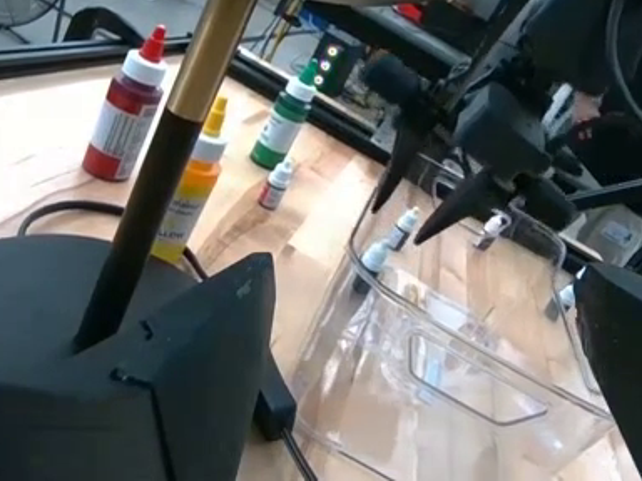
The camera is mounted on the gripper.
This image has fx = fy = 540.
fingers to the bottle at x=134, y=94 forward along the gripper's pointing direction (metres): 0.295
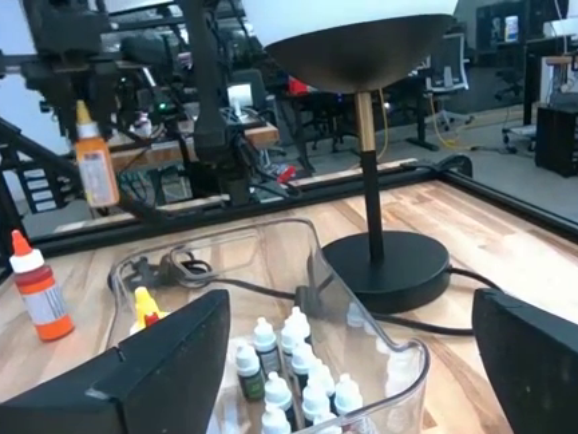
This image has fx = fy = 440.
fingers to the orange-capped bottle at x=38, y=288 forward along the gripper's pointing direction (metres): 0.298
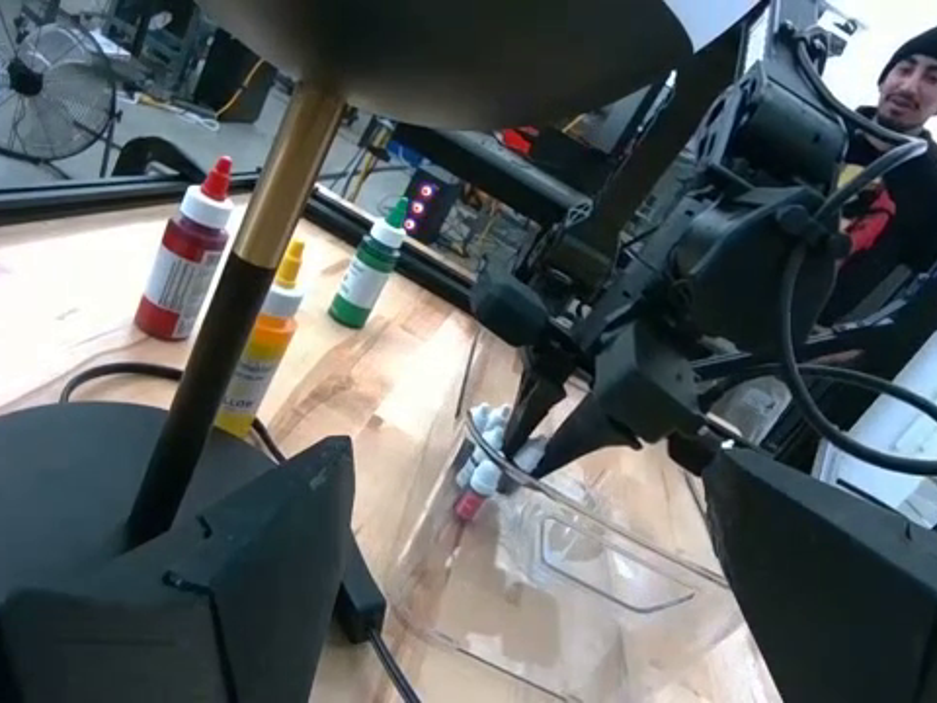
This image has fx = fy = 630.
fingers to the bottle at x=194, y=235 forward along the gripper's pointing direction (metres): 0.295
